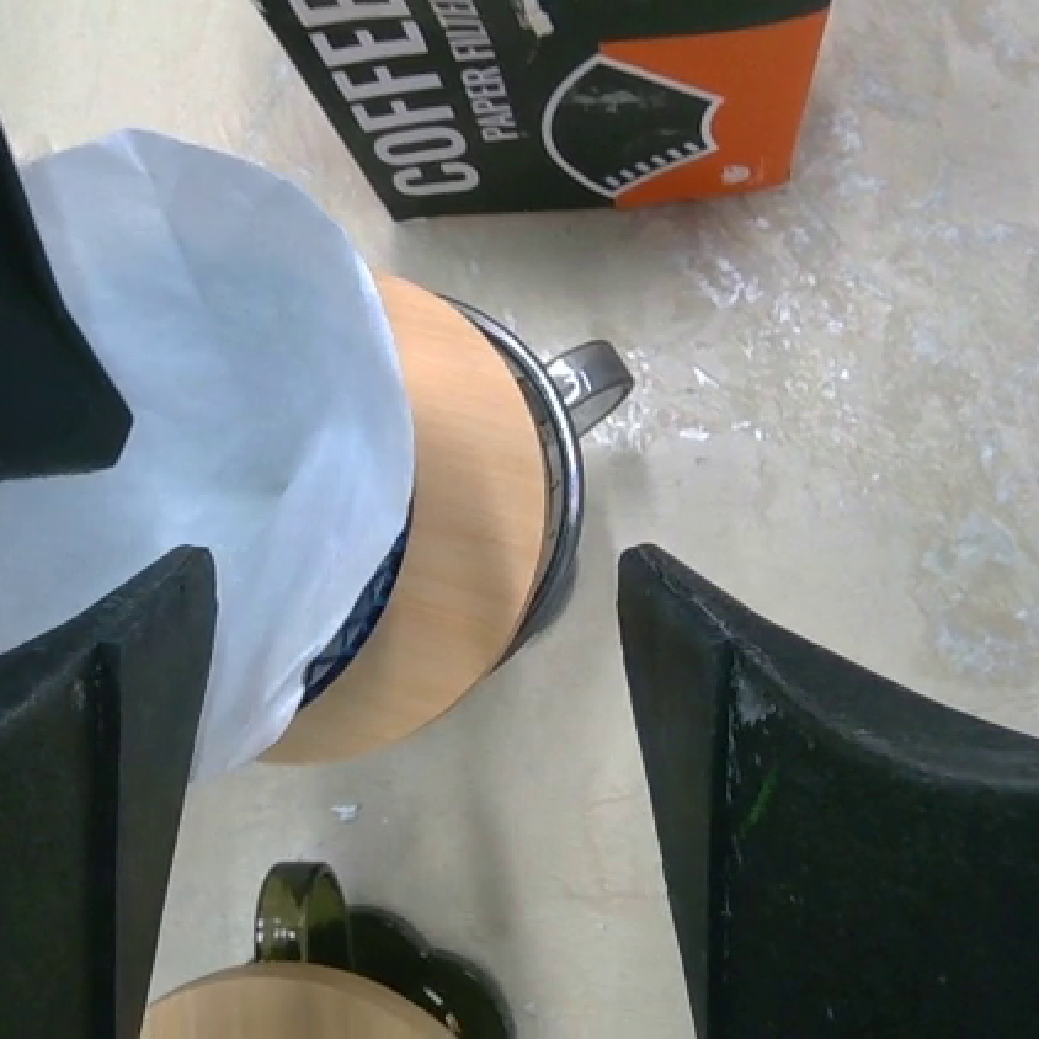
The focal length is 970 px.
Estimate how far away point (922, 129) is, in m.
0.308
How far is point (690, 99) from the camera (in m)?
0.261
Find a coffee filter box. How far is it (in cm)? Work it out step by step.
Position in the image: (633, 72)
Edge pixels: (279, 38), (821, 38)
Size in the image = 821 - 279 = 542 px
Actual size ~ 13.4 cm
Depth = focal length * actual size / size in the image = 970 * 13.4 / 542 = 24.0 cm
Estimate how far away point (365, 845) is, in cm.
30.3
